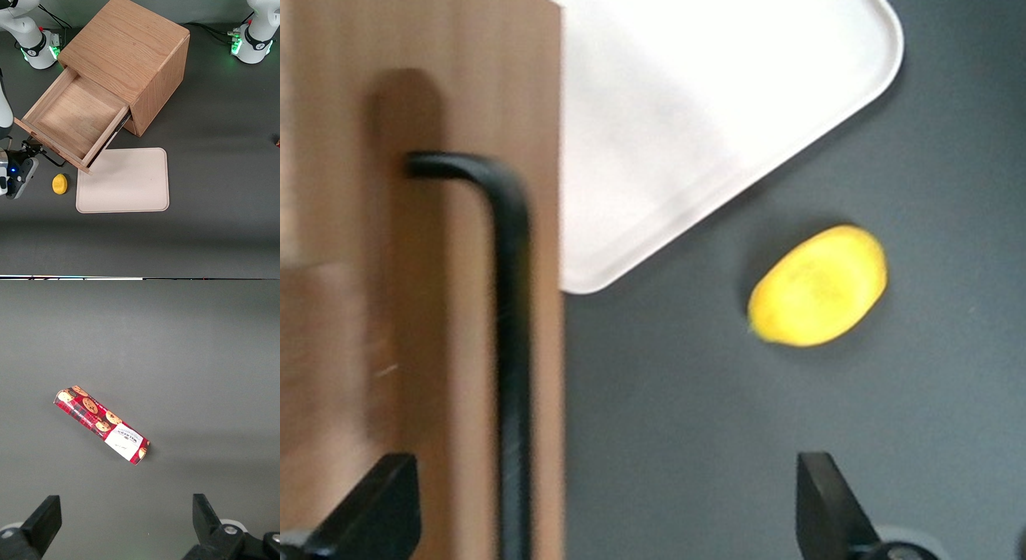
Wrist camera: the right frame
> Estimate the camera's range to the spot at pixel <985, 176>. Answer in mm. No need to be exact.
357
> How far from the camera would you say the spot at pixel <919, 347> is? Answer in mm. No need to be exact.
383
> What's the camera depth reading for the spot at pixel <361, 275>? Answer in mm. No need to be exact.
146
